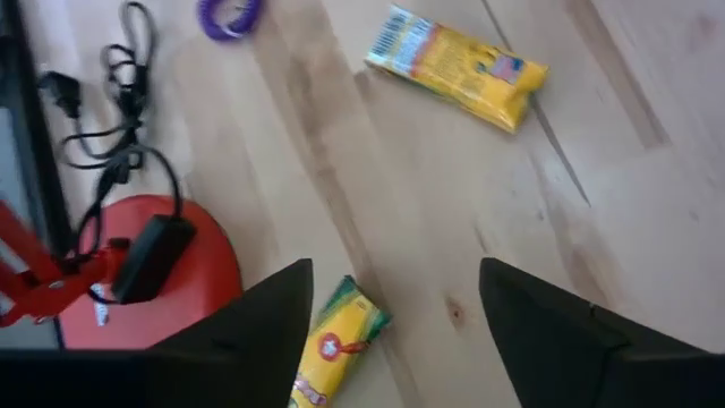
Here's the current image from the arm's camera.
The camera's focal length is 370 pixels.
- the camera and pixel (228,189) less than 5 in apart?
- No
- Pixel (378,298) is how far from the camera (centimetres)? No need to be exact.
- 21 cm
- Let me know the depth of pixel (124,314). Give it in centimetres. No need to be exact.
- 24 cm
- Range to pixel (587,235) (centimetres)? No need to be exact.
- 18 cm
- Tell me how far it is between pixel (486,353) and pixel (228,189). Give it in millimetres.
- 192 mm
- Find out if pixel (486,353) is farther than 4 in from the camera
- Yes
